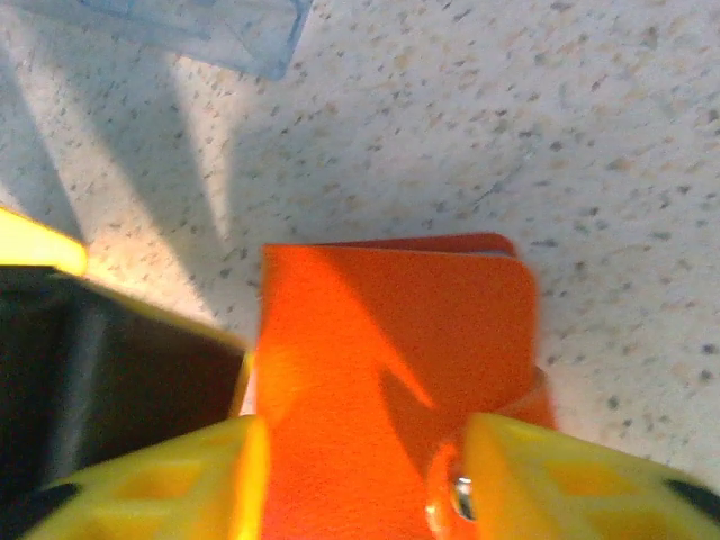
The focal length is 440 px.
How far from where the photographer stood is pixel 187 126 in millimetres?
155

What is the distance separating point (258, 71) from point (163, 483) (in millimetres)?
122

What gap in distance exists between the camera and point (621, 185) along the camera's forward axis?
3.77 inches

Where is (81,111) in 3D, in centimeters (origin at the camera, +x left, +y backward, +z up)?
(11.7, -18.3, 6.8)

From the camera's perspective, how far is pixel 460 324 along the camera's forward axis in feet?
0.305

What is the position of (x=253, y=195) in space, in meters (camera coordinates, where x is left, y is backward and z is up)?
(0.034, -0.140, 0.025)

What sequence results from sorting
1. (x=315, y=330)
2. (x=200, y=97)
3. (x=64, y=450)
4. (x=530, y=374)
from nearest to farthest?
(x=64, y=450) < (x=530, y=374) < (x=315, y=330) < (x=200, y=97)

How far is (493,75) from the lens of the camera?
0.357ft

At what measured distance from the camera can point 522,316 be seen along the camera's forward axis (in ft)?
0.291

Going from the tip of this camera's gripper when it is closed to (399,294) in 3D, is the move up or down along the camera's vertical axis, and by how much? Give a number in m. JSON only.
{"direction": "up", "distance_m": 0.030}

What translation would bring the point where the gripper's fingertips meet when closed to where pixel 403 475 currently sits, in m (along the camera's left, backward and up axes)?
(-0.008, -0.003, -0.009)

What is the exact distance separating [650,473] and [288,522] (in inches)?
3.15

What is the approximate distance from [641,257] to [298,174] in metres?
0.092

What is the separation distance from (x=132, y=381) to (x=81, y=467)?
0.047 ft

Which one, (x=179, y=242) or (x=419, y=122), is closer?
(x=419, y=122)

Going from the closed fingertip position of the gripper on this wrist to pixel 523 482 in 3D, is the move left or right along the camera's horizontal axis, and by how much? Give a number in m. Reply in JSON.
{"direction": "right", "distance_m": 0.022}

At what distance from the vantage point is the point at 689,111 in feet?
0.298

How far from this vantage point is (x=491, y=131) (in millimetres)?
108

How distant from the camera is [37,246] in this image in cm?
16.1

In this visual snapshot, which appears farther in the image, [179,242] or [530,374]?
[179,242]

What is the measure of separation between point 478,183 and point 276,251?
0.054 metres

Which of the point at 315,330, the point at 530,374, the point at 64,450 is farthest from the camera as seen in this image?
the point at 315,330

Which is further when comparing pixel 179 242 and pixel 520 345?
pixel 179 242

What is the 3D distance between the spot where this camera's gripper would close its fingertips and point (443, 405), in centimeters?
1.7

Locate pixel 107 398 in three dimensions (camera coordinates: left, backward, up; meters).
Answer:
(0.040, -0.068, -0.019)

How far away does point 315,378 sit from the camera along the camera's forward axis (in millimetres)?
107

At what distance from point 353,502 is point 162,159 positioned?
0.132 m
